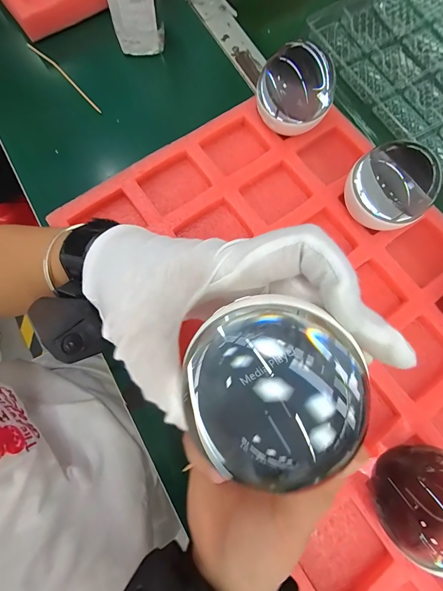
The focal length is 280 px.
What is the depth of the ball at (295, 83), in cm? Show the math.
Edge pixels: (295, 41), (295, 136)
Real size ≈ 9.6 cm
Size in the image = 136 - 41 = 95 px
Depth = focal length · real size / size in the image = 280 · 9.6 / 95 = 28.3 cm
